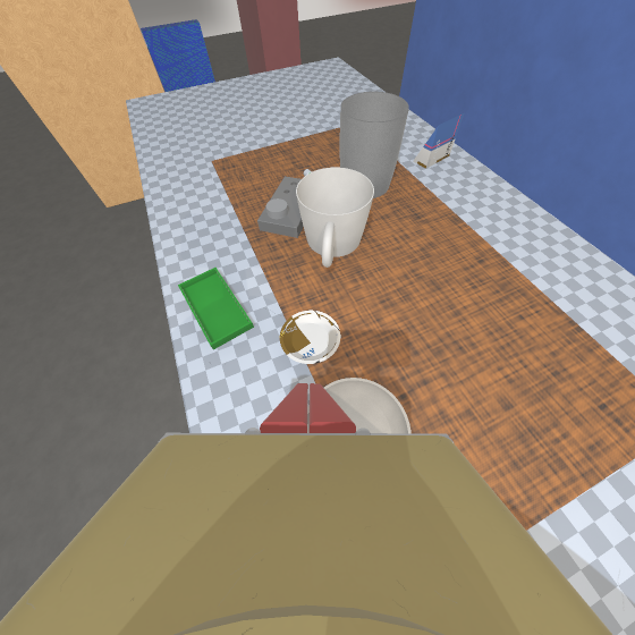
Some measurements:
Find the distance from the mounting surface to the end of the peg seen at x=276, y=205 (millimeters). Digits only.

11

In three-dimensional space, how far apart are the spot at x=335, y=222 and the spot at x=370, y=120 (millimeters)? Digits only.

203

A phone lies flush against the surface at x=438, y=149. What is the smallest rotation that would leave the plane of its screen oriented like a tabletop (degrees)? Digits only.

89

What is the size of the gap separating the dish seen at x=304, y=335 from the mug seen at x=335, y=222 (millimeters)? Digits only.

50

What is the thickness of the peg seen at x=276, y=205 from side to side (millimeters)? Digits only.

27

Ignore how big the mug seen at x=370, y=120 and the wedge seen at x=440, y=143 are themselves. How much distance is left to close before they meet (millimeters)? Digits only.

64

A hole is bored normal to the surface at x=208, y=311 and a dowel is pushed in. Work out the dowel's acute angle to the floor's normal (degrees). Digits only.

0

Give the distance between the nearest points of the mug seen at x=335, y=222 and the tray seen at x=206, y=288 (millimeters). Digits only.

98

